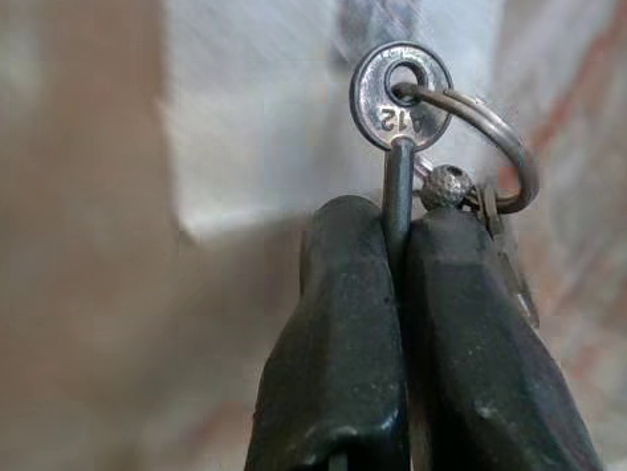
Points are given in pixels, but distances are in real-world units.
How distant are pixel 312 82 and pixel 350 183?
0.098 ft

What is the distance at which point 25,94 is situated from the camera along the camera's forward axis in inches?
3.17

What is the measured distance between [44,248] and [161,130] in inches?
1.10

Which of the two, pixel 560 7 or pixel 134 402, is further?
pixel 560 7

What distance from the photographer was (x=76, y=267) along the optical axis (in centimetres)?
10.0

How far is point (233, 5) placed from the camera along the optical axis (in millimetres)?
93

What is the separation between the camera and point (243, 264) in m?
0.124

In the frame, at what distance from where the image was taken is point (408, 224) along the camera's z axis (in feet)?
0.320

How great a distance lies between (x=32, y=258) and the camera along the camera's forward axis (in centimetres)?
9.4

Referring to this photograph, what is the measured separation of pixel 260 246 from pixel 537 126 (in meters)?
0.115

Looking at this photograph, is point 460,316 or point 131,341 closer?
point 460,316

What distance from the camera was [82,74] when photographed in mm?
84

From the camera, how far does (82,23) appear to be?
0.263 feet

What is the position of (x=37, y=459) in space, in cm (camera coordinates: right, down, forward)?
(-5.7, 4.6, 11.7)

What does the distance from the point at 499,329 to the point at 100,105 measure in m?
0.069

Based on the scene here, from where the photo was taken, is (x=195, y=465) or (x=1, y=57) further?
(x=195, y=465)

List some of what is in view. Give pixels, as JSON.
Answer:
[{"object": "ring", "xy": [499, 150]}]

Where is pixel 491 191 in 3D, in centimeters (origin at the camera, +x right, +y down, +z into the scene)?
(3.5, -0.9, 10.3)
